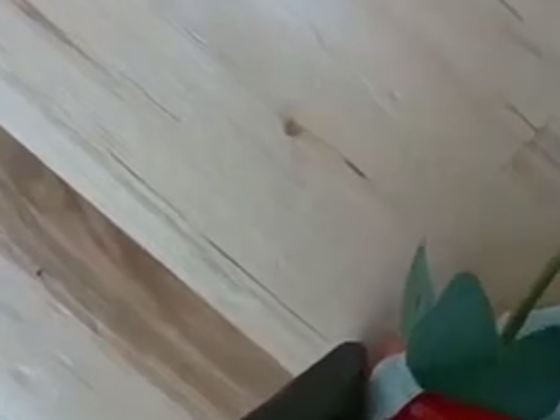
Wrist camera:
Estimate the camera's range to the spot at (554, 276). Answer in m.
It's roughly 0.103 metres from the lens.

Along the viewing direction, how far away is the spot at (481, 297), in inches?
Looks like 3.4 inches.

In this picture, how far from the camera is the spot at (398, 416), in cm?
Looks like 8.8 centimetres.

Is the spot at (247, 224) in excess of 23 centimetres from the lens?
no

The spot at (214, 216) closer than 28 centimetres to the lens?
yes

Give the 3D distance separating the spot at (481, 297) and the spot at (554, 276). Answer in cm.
2.5 centimetres or so.

